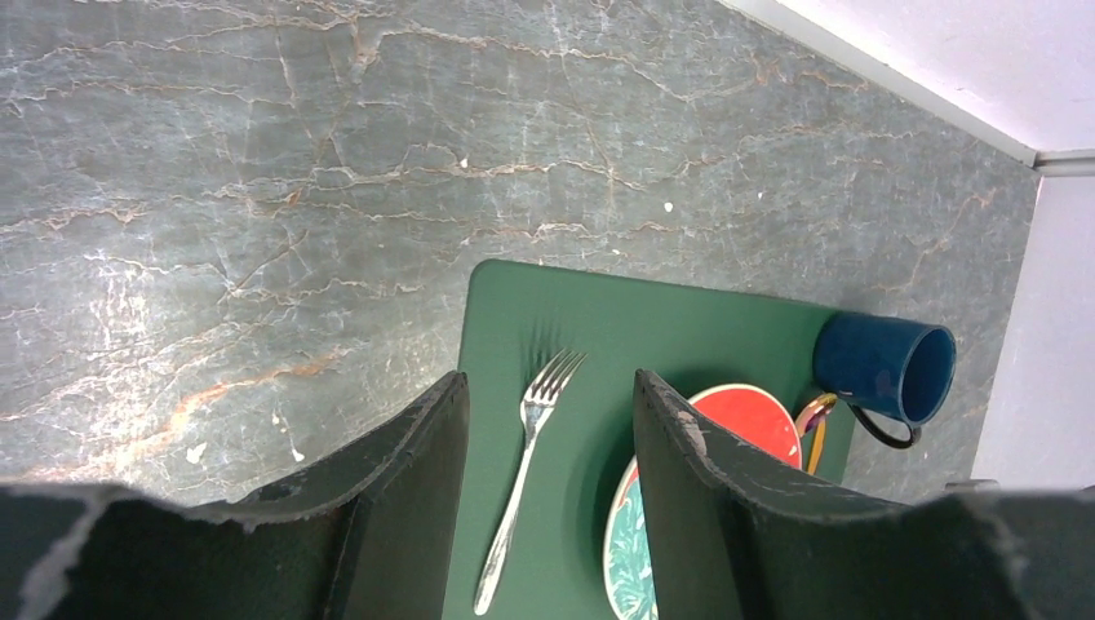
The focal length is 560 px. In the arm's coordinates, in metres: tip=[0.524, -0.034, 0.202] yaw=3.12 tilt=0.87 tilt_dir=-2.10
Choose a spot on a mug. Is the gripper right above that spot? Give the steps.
Mug: pixel (883, 358)
Where the gripper would land: (382, 302)
Error right in the picture ≈ 0.397 m
Error up in the picture ≈ -0.071 m
Picture right, in the arm's axes = (cos(yaw), sin(yaw)) = (cos(3.12), sin(3.12)) = (-1.000, 0.022)
Picture up, in the arm's axes = (-sin(yaw), cos(yaw)) = (-0.022, -1.000)
Move = error right × picture right + error up × picture up = 0.397 × (-1.000, 0.022) + (-0.071) × (-0.022, -1.000) = (-0.395, 0.080) m
Goal = tip + move = (0.524, -0.034) + (-0.395, 0.080) = (0.129, 0.046) m
Distance to move = √((-0.395)² + 0.080²) = 0.403 m
Lined up (within 0.02 m)? 0.403 ≥ 0.02, so no
